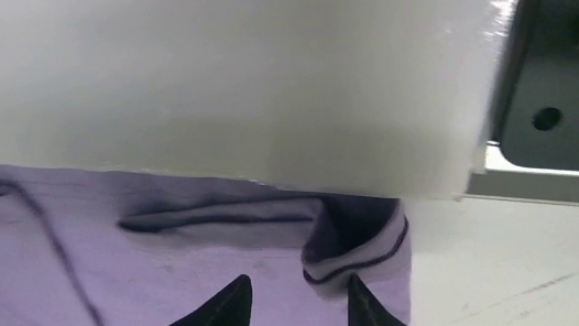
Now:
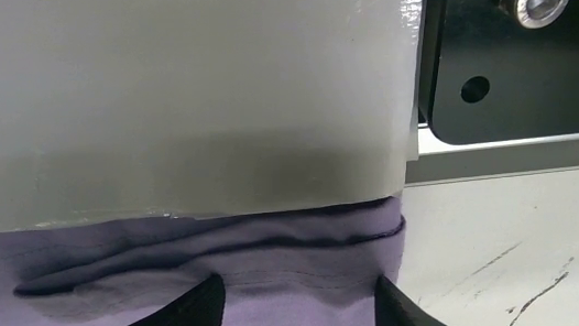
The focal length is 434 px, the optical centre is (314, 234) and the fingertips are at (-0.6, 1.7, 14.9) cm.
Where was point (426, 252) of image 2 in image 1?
[478, 263]
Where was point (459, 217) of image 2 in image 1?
[517, 236]
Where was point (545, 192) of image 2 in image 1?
out of view
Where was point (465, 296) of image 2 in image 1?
[510, 313]
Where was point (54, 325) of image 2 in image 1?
[140, 258]
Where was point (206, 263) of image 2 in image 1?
[273, 229]
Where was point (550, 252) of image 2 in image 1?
out of view
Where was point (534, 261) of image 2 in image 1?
out of view
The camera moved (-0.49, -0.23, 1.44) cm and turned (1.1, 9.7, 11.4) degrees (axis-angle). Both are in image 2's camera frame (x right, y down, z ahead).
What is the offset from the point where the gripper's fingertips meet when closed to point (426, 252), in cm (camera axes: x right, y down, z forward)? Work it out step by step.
Same point in image 1: (478, 263)
Lens distortion: small
Corrected for the turn = (478, 263) rotated by (-1.1, -9.7, -11.4) degrees = (402, 245)
Shift in x = 402 - 426 = -24 px
Pixels from centre = 402 - 314 = 88 px
Depth = (focal length * move right - pixels from centre * move ahead) / shift = (434 * (-0.49) - 88 * 1.44) / (-24) = (-212.66 - 126.72) / (-24) = -339.38 / (-24) = 14.1 cm
Right of the camera = (x - centre x) * depth / focal length = (426 - 314) * 14.1 / 434 = 3.6 cm
Down from the camera = (y - centre y) * depth / focal length = (252 - 234) * 14.1 / 434 = 0.6 cm
From the fingertips = (right, down, depth) - fingertips = (3.6, 0.6, 14.1) - (-0.6, 1.7, 14.9) = (4.2, -1.1, -0.8) cm
Between the fingers? maybe
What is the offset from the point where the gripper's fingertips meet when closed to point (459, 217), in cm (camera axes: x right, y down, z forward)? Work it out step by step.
Same point in image 1: (517, 236)
Lens distortion: small
Corrected for the turn = (517, 236) rotated by (-1.1, -9.7, -11.4) degrees = (431, 213)
Shift in x = 431 - 459 = -28 px
Pixels from centre = 431 - 314 = 117 px
Depth = (focal length * move right - pixels from centre * move ahead) / shift = (434 * (-0.49) - 117 * 1.44) / (-28) = (-212.66 - 168.48) / (-28) = -381.14 / (-28) = 13.6 cm
Right of the camera = (x - centre x) * depth / focal length = (459 - 314) * 13.6 / 434 = 4.5 cm
Down from the camera = (y - centre y) * depth / focal length = (217 - 234) * 13.6 / 434 = -0.5 cm
From the fingertips = (right, down, depth) - fingertips = (4.5, -0.5, 13.6) - (-0.6, 1.7, 14.9) = (5.1, -2.2, -1.3) cm
Between the fingers? no
